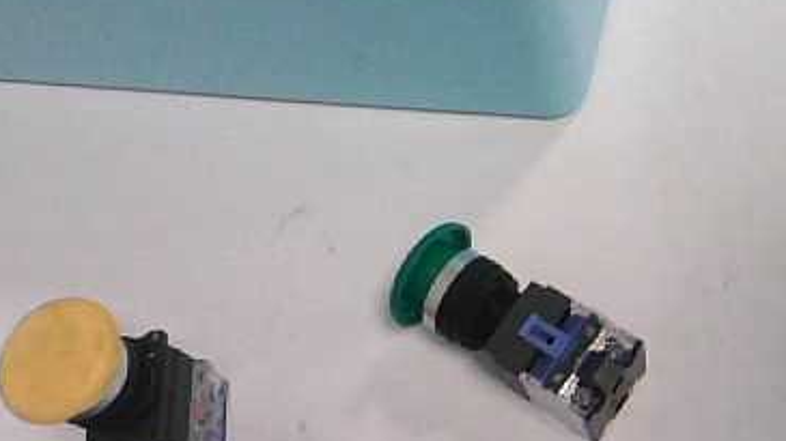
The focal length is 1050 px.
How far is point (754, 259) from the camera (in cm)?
34.0
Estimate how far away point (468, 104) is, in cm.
38.1
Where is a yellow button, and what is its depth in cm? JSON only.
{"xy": [61, 358], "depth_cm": 30.0}
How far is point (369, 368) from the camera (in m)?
0.359
